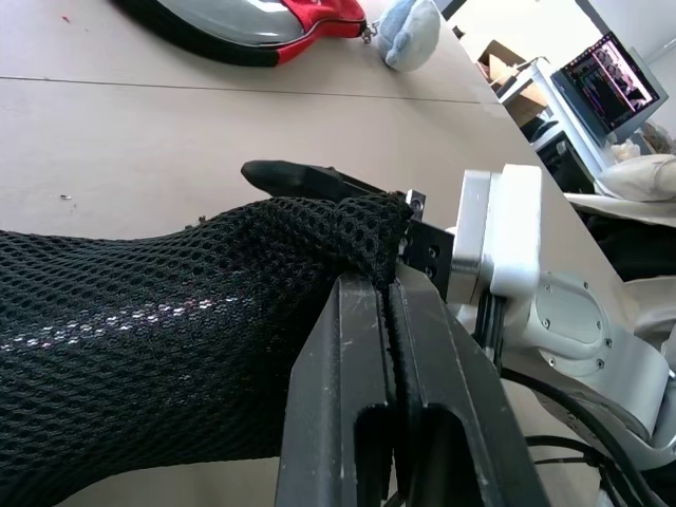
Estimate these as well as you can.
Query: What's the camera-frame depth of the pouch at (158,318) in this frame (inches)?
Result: Roughly 4.1 inches
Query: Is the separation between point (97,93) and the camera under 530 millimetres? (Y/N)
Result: Y
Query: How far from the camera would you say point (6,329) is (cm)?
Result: Roughly 10.9 centimetres
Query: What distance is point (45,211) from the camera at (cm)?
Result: Roughly 16.9 centimetres
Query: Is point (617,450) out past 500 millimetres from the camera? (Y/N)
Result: N
